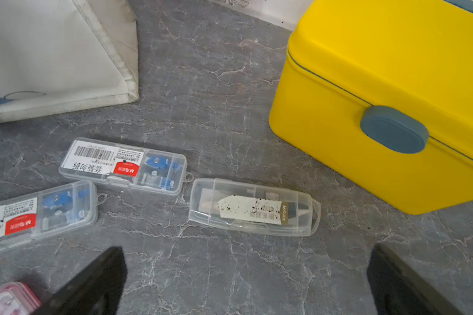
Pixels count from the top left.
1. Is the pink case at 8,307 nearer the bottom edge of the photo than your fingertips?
Yes.
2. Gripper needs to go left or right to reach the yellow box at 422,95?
Right for the yellow box at 422,95.
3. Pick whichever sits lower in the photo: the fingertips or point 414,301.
In the photo, point 414,301 appears lower than the fingertips.
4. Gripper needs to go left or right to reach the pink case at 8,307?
Left for the pink case at 8,307.
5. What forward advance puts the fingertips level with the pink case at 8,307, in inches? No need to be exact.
2 in ahead.
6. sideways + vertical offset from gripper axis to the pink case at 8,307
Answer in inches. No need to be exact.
To center the pink case at 8,307 on the tool axis, the gripper moves 8 in to the left and 5 in down.
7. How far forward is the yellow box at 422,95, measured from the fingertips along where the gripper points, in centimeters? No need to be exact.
Something like 10 cm.
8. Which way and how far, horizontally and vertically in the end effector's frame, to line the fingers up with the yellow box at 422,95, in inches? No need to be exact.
You'd move 5 in to the right and 1 in up.
